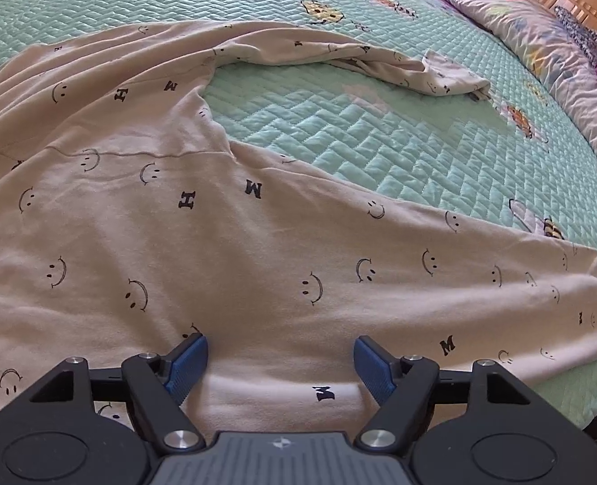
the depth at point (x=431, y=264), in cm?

~20.9 cm

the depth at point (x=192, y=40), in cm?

~25.4 cm

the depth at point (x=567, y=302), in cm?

~23.8 cm

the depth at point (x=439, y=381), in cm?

~8.8 cm

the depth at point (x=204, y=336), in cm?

~15.2 cm

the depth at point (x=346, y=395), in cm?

~15.4 cm

